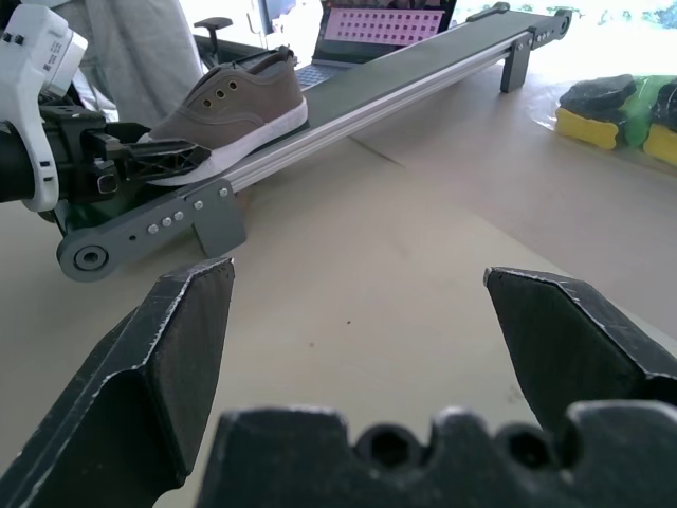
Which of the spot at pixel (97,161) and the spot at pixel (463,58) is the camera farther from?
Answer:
The spot at pixel (463,58).
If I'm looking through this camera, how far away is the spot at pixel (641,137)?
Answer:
Around 41.2 centimeters.
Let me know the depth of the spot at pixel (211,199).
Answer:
Roughly 33.7 centimeters.
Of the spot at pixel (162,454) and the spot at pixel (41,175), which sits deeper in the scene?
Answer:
It would be the spot at pixel (41,175).
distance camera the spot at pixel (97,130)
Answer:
Looks like 27.4 centimeters.
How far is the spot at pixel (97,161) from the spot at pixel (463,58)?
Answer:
Looks like 40.6 centimeters.
